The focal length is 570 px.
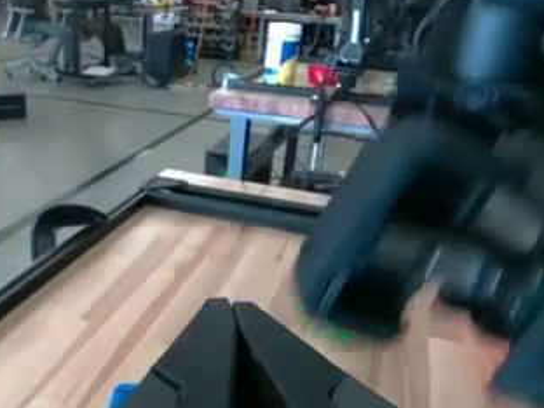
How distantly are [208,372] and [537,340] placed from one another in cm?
12.0

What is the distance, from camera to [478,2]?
0.740 ft

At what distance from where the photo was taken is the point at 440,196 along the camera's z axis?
0.529 feet

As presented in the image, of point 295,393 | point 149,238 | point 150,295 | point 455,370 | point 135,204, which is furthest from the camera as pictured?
point 135,204

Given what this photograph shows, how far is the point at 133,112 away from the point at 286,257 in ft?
15.997

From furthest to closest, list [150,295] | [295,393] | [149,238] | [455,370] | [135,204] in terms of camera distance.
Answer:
[135,204], [149,238], [150,295], [455,370], [295,393]

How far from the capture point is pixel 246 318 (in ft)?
0.311

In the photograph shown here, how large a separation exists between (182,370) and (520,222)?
12.5 centimetres

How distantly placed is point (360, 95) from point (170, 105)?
12.541ft

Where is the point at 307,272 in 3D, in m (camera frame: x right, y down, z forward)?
(0.010, 0.020, 0.167)

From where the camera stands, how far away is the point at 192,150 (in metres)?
4.492

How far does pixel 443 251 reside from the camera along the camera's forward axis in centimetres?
16.6

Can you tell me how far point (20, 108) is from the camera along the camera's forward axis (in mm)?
5022

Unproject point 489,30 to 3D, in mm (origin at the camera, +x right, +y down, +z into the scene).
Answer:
(78, -63, 225)

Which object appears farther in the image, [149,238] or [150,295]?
[149,238]

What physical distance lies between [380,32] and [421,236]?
211.3 cm

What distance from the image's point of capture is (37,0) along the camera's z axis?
204.23 inches

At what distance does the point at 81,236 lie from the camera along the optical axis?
27.77 inches

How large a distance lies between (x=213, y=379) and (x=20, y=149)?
4.516 meters

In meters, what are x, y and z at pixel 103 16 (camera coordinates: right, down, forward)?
(-1.725, -1.915, 5.675)

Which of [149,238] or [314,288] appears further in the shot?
[149,238]

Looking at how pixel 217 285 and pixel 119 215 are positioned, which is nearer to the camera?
pixel 217 285

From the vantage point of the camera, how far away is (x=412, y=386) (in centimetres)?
53.1
